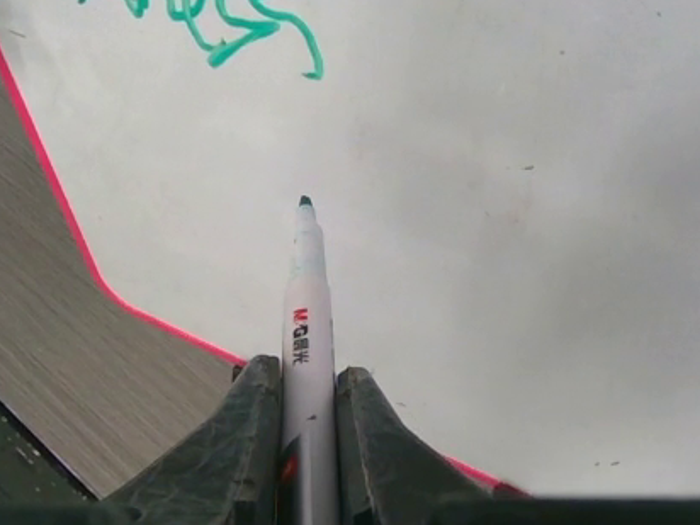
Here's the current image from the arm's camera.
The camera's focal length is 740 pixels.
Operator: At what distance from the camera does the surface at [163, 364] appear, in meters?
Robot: 0.433 m.
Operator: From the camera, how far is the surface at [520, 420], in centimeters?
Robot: 29.1 cm.
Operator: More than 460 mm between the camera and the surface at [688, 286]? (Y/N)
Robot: N.
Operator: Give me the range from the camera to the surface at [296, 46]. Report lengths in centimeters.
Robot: 21.5 cm.
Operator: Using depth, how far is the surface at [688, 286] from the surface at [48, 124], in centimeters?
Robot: 25.4 cm.
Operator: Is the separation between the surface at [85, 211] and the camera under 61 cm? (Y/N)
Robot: Y.
